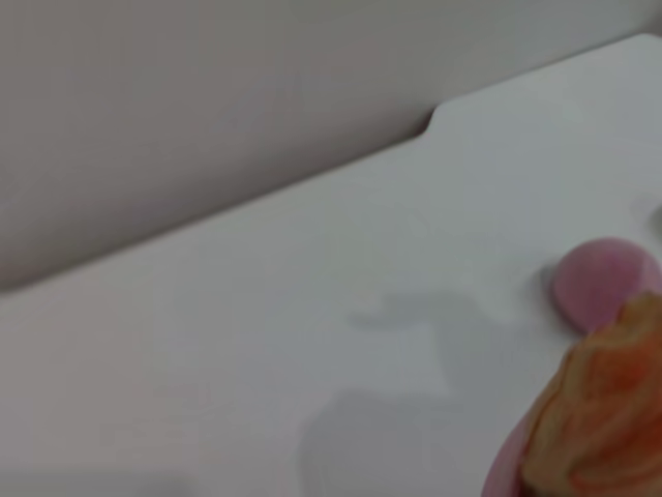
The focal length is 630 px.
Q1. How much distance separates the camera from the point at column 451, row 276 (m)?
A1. It's 0.390 metres away.

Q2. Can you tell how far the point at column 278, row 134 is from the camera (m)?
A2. Around 0.402 metres.

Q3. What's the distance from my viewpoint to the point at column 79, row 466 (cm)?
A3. Its depth is about 26.8 centimetres.

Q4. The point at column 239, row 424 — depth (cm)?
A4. Estimated at 29.5 centimetres.

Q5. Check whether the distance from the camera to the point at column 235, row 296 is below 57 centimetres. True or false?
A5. true

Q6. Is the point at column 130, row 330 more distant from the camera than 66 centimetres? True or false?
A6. false

